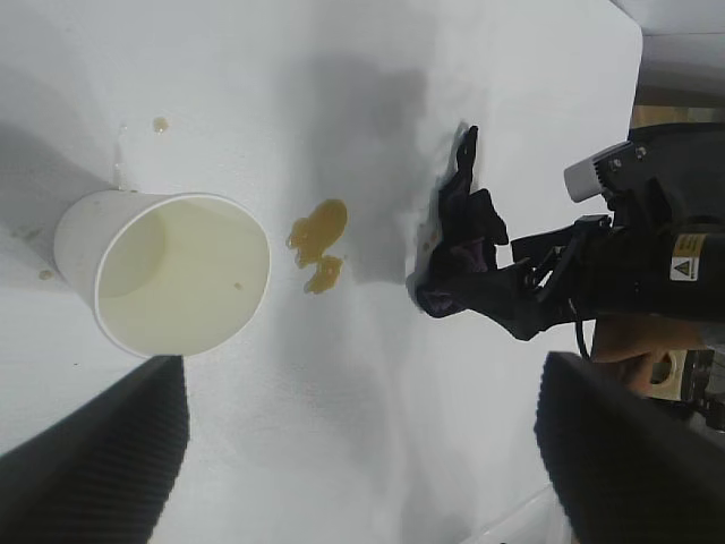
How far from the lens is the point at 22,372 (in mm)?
260

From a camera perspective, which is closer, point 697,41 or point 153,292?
point 153,292

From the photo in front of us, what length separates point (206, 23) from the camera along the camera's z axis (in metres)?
0.291

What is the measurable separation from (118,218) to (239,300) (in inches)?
2.49

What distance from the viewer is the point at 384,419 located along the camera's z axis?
0.463 meters

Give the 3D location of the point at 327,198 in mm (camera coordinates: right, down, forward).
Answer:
(-26, -36, 373)

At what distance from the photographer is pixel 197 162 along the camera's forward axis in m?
0.302

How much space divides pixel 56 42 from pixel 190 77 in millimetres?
62

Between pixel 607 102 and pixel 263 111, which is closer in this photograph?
pixel 263 111

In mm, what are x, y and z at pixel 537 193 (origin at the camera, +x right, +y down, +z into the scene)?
(164, -60, 570)

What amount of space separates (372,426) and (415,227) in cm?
15.8

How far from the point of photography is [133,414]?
0.315 feet

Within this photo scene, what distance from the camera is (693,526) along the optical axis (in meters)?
0.072

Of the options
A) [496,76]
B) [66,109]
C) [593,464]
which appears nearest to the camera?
[593,464]

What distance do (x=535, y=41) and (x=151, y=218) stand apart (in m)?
0.380

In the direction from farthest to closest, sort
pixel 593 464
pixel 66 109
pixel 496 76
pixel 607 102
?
pixel 607 102
pixel 496 76
pixel 66 109
pixel 593 464

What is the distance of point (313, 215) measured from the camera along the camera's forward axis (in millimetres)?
366

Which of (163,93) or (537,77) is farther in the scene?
(537,77)

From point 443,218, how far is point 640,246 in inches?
6.85

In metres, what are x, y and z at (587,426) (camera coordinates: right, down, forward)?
(0.038, 0.030, 0.102)

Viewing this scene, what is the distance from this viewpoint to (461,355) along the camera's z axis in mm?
527

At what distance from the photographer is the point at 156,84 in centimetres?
27.8

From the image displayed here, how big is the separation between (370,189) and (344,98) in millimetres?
65
